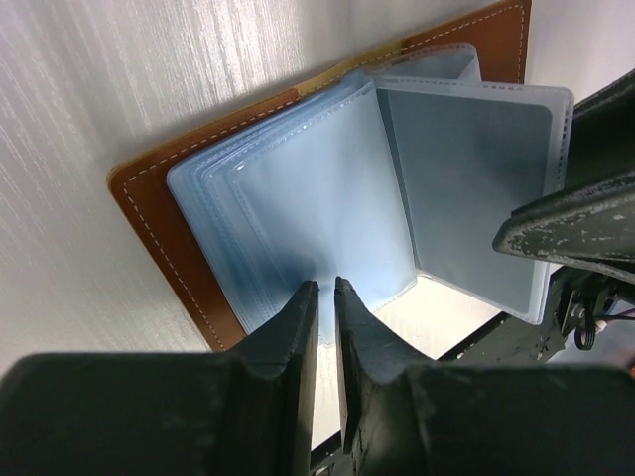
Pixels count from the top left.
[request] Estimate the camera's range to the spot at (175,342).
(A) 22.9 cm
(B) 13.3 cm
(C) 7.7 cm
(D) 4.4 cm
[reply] (B)
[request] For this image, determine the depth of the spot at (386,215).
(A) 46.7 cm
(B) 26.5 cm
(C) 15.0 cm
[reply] (C)
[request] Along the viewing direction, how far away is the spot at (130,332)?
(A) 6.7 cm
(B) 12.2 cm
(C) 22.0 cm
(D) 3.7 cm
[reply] (B)
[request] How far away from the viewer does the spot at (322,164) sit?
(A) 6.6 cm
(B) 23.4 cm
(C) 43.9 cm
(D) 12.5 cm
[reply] (D)
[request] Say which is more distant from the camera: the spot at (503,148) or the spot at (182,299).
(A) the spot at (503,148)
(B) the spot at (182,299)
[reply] (B)
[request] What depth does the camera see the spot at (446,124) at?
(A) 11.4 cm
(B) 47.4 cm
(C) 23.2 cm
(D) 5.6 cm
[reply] (A)
